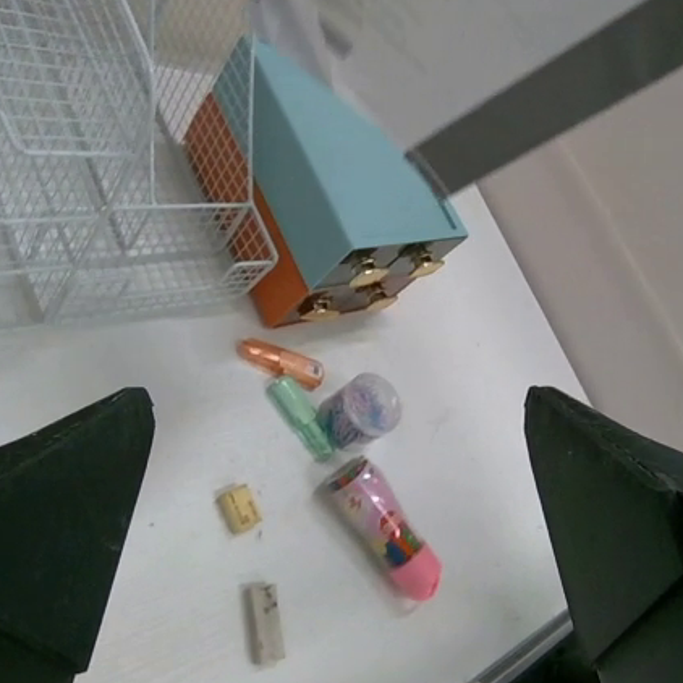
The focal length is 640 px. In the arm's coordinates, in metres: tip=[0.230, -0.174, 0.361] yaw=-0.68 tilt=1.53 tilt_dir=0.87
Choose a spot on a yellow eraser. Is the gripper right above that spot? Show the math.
Yellow eraser: pixel (237, 504)
Going straight down, the gripper lands at: (29, 642)
Error right in the picture ~ 0.121 m
Error up in the picture ~ 0.111 m
Picture right, in the arm's axes = (cos(yaw), sin(yaw)) = (cos(-0.68), sin(-0.68)) = (0.778, -0.629)
Picture up, in the arm's axes = (-sin(yaw), cos(yaw)) = (0.629, 0.778)
Move = error right * picture right + error up * picture up = 0.121 * (0.778, -0.629) + 0.111 * (0.629, 0.778) = (0.164, 0.010) m
Target = tip + move = (0.230, -0.174) + (0.164, 0.010) = (0.394, -0.164) m
Distance to move = sqrt(0.164**2 + 0.010**2) = 0.164 m
Lined up (within 0.02 m)? 0.164 >= 0.02, so no
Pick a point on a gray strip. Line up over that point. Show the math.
Gray strip: pixel (672, 29)
Going straight down, the gripper lands at: (29, 642)
Error right in the picture ~ 0.155 m
Error up in the picture ~ 0.233 m
Picture right, in the arm's axes = (cos(yaw), sin(yaw)) = (cos(-0.68), sin(-0.68)) = (0.778, -0.629)
Picture up, in the arm's axes = (-sin(yaw), cos(yaw)) = (0.629, 0.778)
Move = error right * picture right + error up * picture up = 0.155 * (0.778, -0.629) + 0.233 * (0.629, 0.778) = (0.267, 0.084) m
Target = tip + move = (0.230, -0.174) + (0.267, 0.084) = (0.497, -0.090) m
Distance to move = sqrt(0.267**2 + 0.084**2) = 0.280 m
Lined up before moving (within 0.02 m)? 0.280 >= 0.02, so no
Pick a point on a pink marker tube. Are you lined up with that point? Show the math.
Pink marker tube: pixel (360, 491)
Going straight down, the gripper lands at: (29, 642)
Error right in the picture ~ 0.225 m
Error up in the picture ~ 0.138 m
Picture right, in the arm's axes = (cos(yaw), sin(yaw)) = (cos(-0.68), sin(-0.68)) = (0.778, -0.629)
Picture up, in the arm's axes = (-sin(yaw), cos(yaw)) = (0.629, 0.778)
Move = error right * picture right + error up * picture up = 0.225 * (0.778, -0.629) + 0.138 * (0.629, 0.778) = (0.262, -0.034) m
Target = tip + move = (0.230, -0.174) + (0.262, -0.034) = (0.492, -0.208) m
Distance to move = sqrt(0.262**2 + (-0.034)**2) = 0.264 m
Lined up (within 0.02 m)? 0.264 >= 0.02, so no
